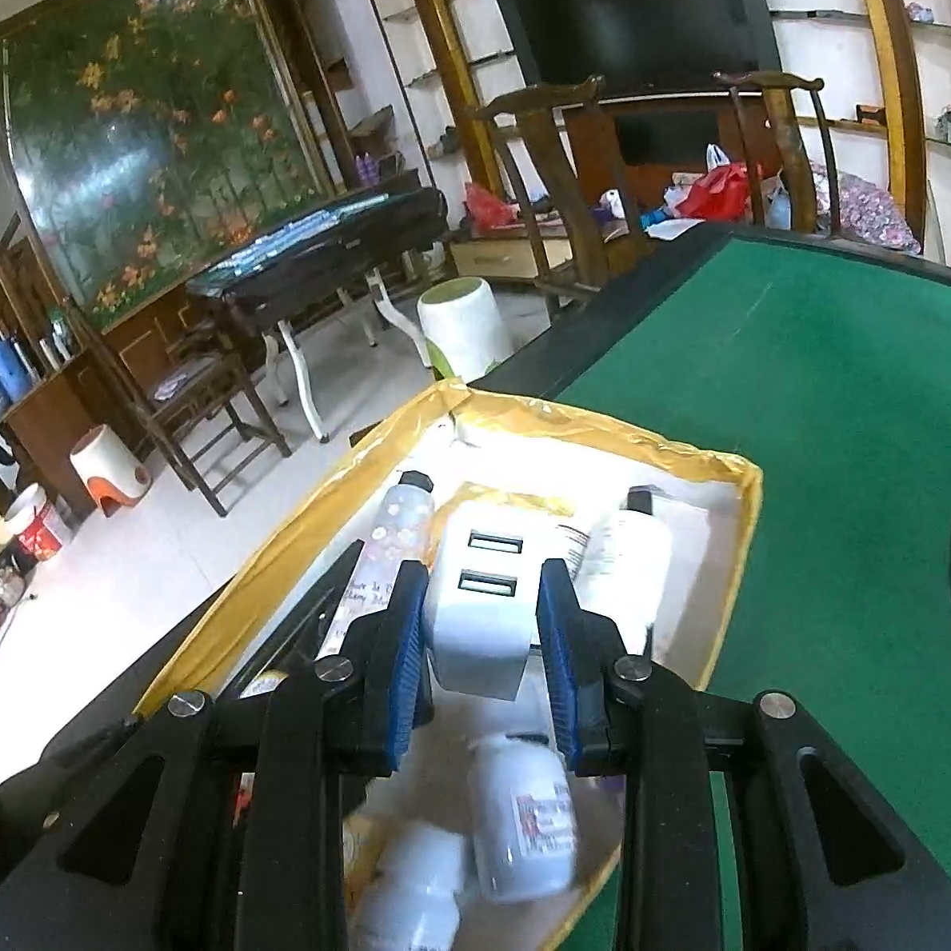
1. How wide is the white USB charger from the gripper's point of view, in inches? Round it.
1 inch.
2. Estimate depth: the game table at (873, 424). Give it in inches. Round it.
9 inches.
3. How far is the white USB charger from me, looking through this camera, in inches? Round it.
4 inches.
